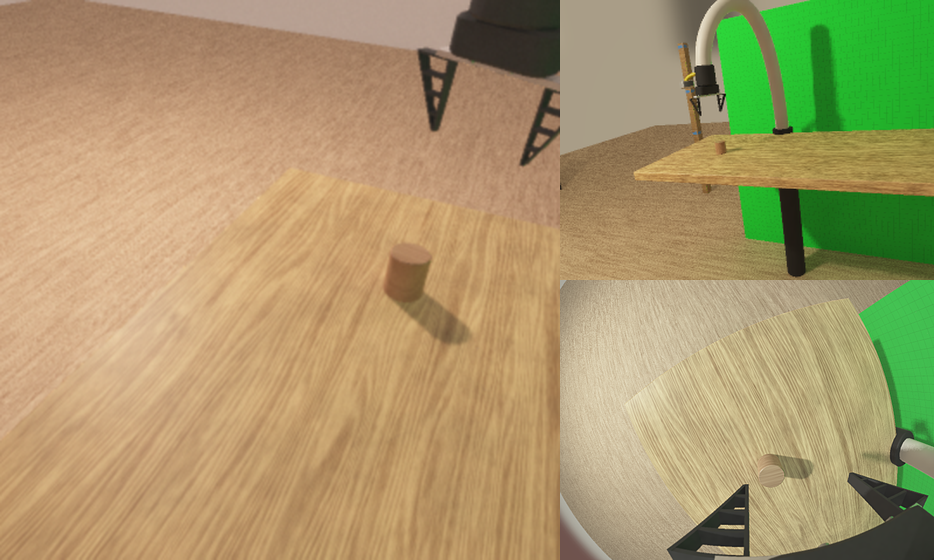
Prompt: Compute the depth of the cylinder seen at (770, 470) in camera coordinates.
Response: Roughly 211 millimeters.

Prompt: Please report the distance between the lens and the surface at (577, 438).
Response: Roughly 1042 millimeters.

Prompt: Give me the range from the camera to the surface at (724, 511).
Response: Roughly 76 millimeters.

Prompt: I need to know which is nearer the camera, the surface at (718, 413) or the surface at (892, 361).
Response: The surface at (718, 413).

Prompt: How far does the camera sit from the surface at (593, 395)?
Response: Roughly 955 millimeters.

Prompt: Where along the depth axis is the surface at (859, 368), counting from the camera?
Response: Roughly 225 millimeters.

Prompt: Could you estimate how far the surface at (642, 517) is from the camera?
Response: Roughly 1152 millimeters.

Prompt: How far is the surface at (892, 361) away from the cylinder seen at (770, 470)?
Response: Roughly 537 millimeters.

